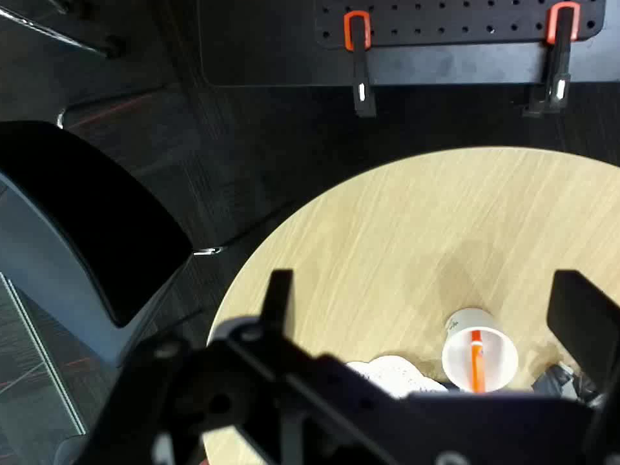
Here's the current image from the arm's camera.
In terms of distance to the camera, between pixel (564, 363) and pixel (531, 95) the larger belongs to pixel (564, 363).
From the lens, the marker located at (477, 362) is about 24 inches away.
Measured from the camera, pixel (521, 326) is 27 inches away.
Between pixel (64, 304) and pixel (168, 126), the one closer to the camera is pixel (64, 304).
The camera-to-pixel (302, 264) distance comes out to 28 inches.
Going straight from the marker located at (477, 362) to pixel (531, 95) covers 14 inches.
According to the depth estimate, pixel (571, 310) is 6 inches from the camera.
